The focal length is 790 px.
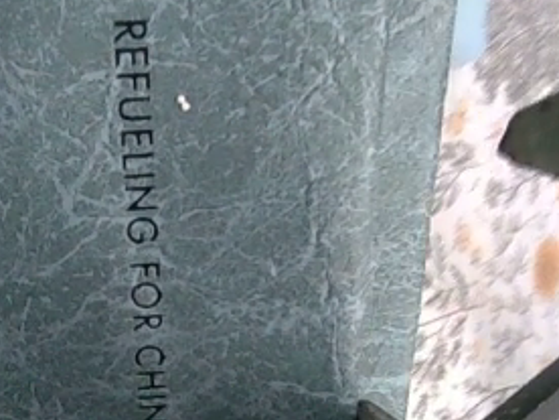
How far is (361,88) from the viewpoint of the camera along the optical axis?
0.114 metres

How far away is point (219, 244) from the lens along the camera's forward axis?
11.8cm

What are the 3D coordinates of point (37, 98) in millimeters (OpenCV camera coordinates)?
(-33, -15, 107)

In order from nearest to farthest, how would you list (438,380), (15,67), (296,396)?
(15,67)
(296,396)
(438,380)

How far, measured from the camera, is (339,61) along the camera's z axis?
11.3 centimetres

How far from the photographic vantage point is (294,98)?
0.373 ft

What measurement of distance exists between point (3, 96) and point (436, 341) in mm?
368

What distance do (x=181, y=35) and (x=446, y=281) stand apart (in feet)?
1.185

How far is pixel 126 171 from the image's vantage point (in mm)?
112

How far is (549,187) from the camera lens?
538mm

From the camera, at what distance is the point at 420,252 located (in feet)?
0.429

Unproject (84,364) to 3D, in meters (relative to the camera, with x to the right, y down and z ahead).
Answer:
(-0.030, 0.024, 0.118)

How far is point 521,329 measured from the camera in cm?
51.4

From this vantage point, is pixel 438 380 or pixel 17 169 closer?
pixel 17 169

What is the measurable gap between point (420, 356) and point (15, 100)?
1.167 feet

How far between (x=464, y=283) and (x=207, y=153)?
37.1 cm

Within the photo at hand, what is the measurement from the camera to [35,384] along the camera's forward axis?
118 millimetres

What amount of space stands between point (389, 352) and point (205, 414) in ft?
0.109

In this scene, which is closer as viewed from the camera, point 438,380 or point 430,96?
point 430,96

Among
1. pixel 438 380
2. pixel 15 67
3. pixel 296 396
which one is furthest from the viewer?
pixel 438 380

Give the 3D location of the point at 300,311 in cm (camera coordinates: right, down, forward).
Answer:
(0.3, 1.6, 12.3)
